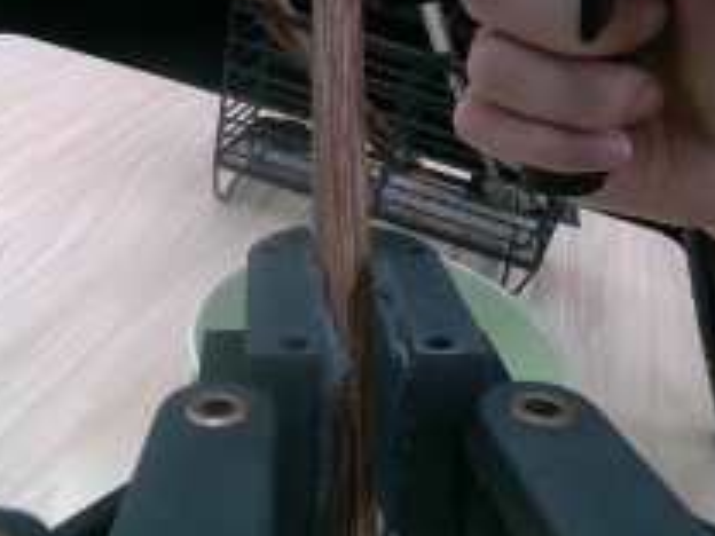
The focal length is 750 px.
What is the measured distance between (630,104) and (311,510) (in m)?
0.15

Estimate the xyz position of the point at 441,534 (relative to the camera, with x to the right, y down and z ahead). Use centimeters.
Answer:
(0.9, 2.9, 8.3)

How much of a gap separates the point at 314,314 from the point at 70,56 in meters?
0.62

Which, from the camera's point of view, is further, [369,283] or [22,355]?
[22,355]

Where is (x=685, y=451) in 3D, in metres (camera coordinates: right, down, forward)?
(0.156, 0.088, 0.382)

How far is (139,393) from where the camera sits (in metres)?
0.32

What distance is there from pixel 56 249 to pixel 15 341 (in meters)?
0.08

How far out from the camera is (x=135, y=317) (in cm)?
36.0

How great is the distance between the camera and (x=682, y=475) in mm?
368

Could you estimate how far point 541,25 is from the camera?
0.586 feet

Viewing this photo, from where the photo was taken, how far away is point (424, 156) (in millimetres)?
514

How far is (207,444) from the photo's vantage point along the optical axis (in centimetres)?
6.4

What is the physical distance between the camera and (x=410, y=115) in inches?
17.51

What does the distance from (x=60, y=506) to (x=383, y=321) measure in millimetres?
224

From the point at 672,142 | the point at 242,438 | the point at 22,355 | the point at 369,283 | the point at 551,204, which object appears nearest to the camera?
the point at 242,438

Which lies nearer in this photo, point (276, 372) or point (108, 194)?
point (276, 372)

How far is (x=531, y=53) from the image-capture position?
188mm
